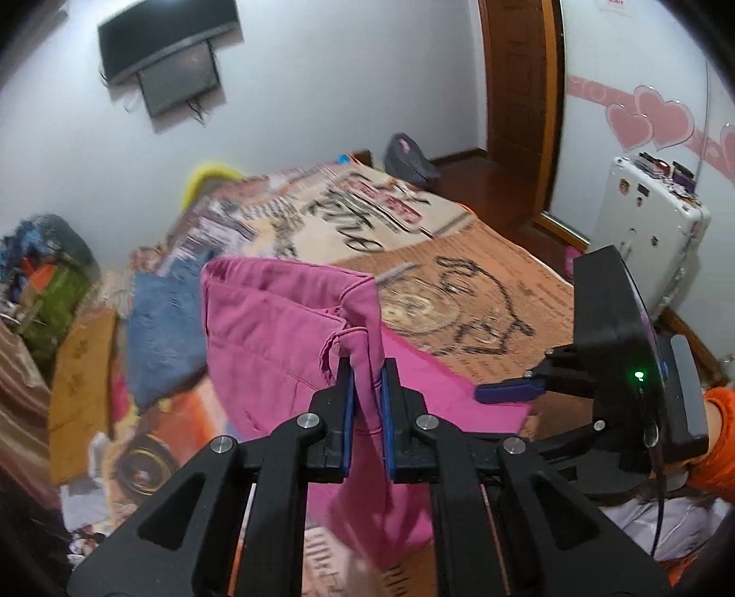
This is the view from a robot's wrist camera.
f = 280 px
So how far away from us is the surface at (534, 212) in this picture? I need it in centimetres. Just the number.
130.1

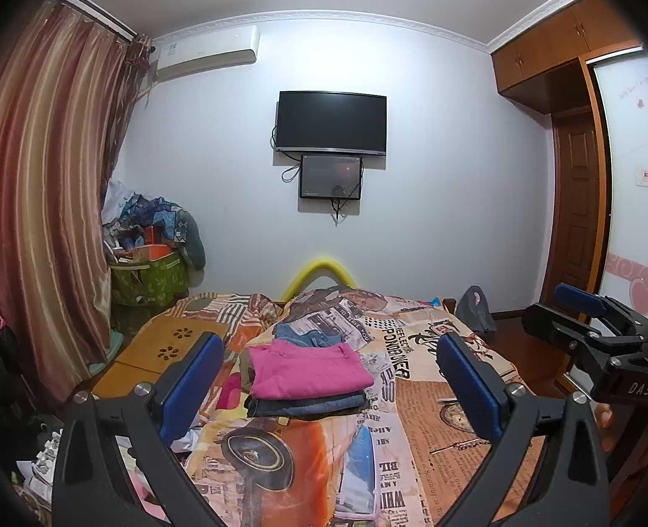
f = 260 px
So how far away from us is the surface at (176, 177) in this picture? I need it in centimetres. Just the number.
164.9

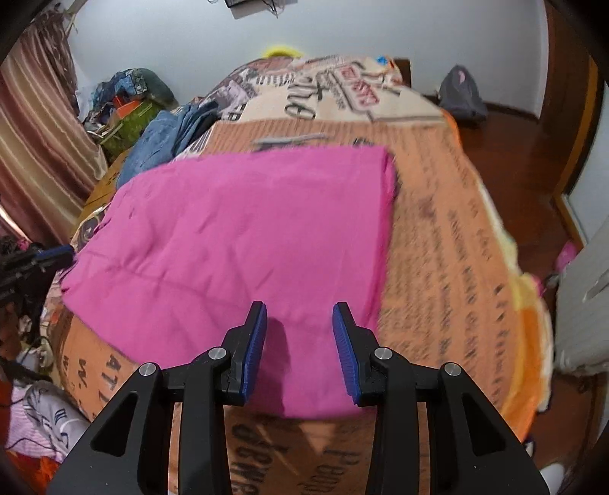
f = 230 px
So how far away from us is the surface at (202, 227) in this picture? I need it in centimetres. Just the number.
18.4

